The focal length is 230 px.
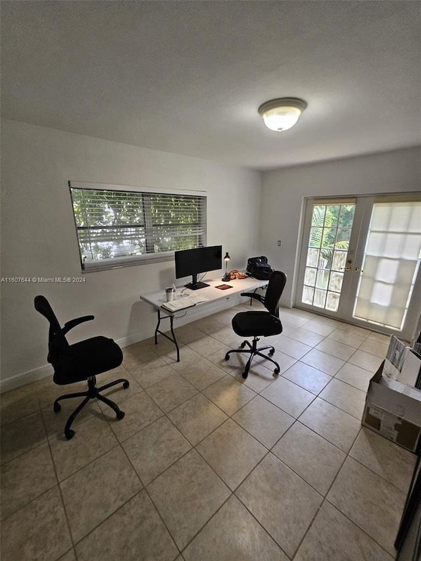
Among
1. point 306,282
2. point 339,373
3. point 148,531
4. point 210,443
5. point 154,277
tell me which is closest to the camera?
point 148,531

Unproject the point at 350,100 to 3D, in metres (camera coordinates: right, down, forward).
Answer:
(0.95, -1.22, 1.53)

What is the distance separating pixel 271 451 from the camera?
1629mm

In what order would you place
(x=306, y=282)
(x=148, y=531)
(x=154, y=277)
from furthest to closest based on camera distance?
(x=306, y=282) → (x=154, y=277) → (x=148, y=531)

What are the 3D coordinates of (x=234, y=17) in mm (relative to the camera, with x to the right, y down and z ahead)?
(96, -1053, 906)

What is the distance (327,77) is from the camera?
129 centimetres

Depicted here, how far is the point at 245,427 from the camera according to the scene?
181cm

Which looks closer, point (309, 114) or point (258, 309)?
point (309, 114)

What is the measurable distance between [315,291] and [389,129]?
2.42 m

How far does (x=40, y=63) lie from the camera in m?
1.16

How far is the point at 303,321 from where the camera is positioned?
3.66 m

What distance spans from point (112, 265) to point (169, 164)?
1446mm

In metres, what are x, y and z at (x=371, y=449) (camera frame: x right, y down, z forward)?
(1.18, 1.23, 1.65)

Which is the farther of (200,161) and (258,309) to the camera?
(258,309)

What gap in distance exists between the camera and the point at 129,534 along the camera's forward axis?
1202mm

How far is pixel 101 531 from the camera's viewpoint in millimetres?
1215

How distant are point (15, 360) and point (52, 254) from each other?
108cm

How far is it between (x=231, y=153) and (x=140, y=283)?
203cm

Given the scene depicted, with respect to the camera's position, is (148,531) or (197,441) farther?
(197,441)

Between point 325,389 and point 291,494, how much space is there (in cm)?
108

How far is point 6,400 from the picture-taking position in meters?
2.08

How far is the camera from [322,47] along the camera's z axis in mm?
1062

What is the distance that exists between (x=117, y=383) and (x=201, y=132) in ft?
8.25
